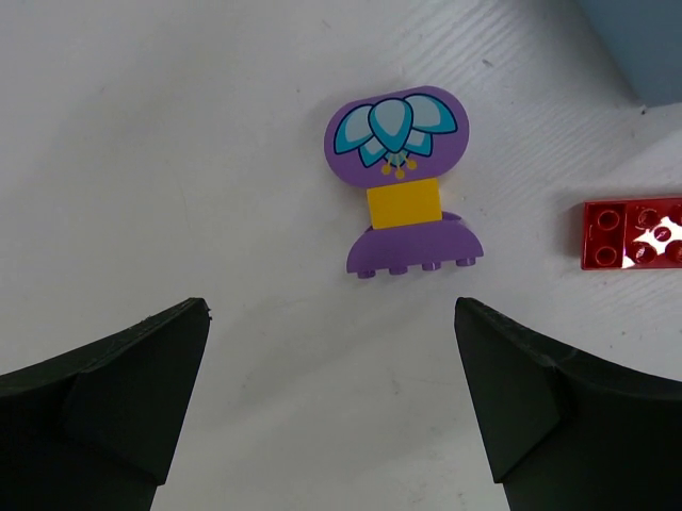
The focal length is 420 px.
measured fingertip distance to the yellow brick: 6.6 cm
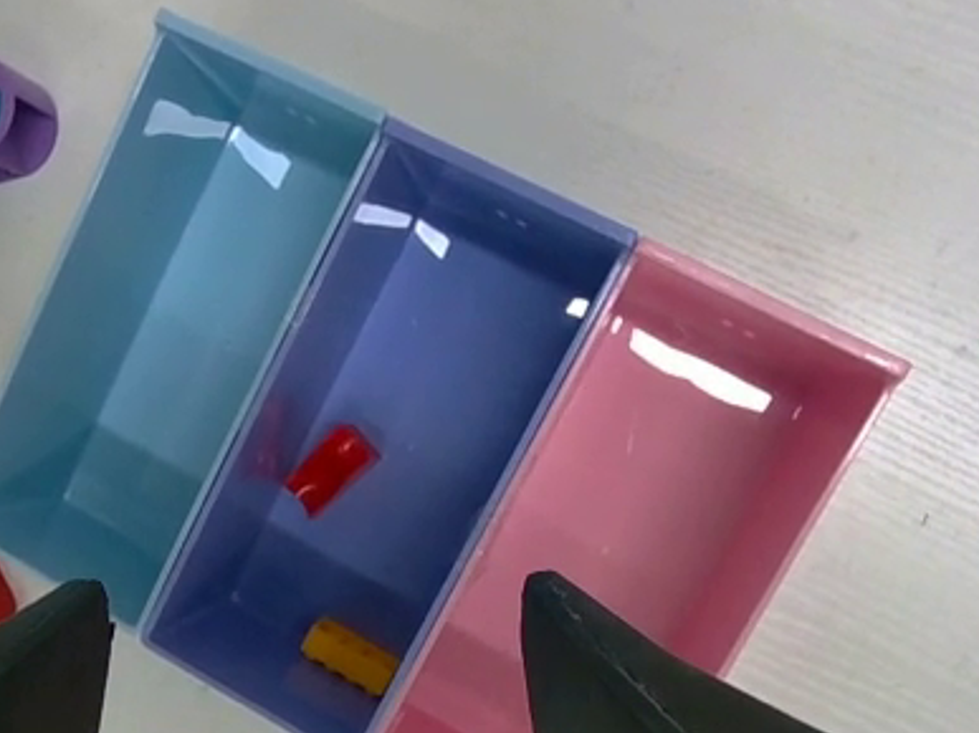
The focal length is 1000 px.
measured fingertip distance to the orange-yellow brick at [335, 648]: 19.2 cm
